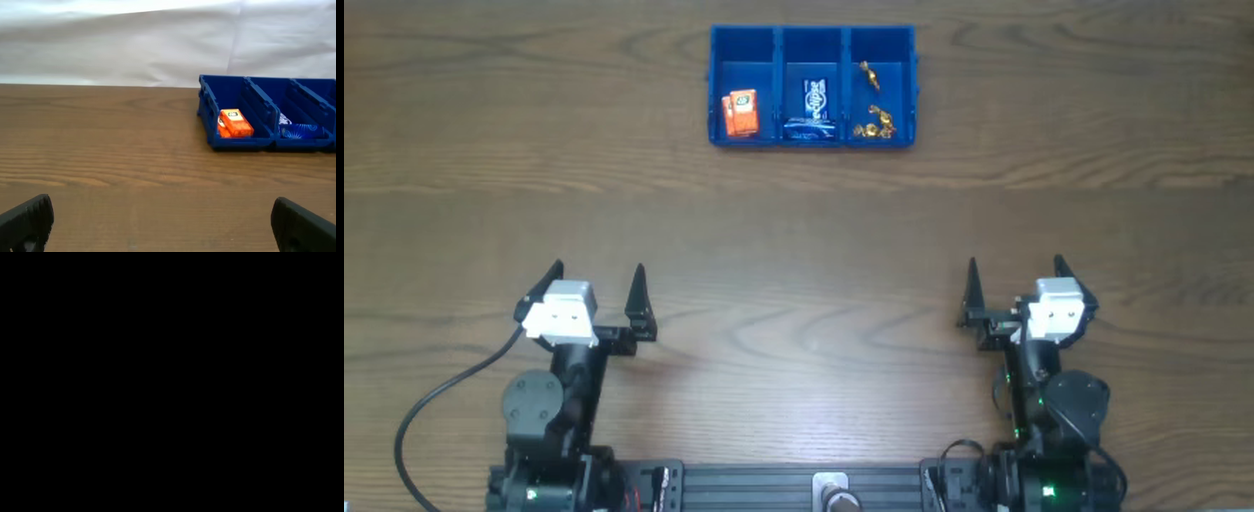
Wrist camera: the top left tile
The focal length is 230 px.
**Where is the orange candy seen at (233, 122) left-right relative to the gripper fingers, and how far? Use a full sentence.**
The off-center distance of the orange candy seen at (233, 122) from the gripper centerline is 4.4 in right.

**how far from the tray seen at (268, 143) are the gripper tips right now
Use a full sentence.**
The gap from the gripper tips to the tray seen at (268, 143) is around 12.9 in.

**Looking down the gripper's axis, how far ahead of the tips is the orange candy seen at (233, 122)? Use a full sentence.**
The gripper's remaining advance to be level with the orange candy seen at (233, 122) is 11.2 in.

